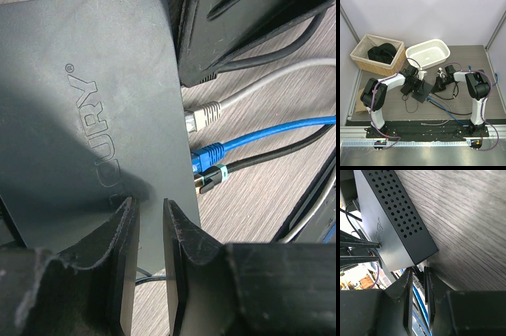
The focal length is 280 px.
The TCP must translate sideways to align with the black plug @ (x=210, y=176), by thirty-nine millimetres to the right.
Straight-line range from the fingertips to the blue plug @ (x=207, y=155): fifty-two millimetres.
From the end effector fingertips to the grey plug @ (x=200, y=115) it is fifty-seven millimetres.
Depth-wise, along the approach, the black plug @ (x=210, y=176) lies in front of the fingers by twenty-six millimetres.
